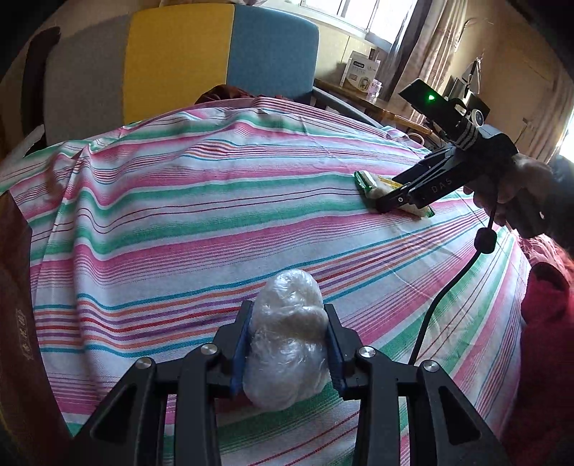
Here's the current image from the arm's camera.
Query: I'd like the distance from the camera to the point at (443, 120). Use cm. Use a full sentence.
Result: The estimated depth of the point at (443, 120) from the camera is 13.3 centimetres.
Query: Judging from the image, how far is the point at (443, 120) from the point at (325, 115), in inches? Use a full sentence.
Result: The distance from the point at (443, 120) to the point at (325, 115) is 12.0 inches.
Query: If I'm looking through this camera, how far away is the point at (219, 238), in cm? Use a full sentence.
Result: The point at (219, 238) appears at a camera distance of 15.2 centimetres.
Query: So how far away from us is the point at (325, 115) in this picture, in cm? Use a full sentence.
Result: Measured from the camera, the point at (325, 115) is 38.7 centimetres away.
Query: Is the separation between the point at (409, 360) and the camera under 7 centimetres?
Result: no
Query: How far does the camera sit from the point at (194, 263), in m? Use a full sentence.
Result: From the viewpoint of this photo, the point at (194, 263) is 0.134 metres away.
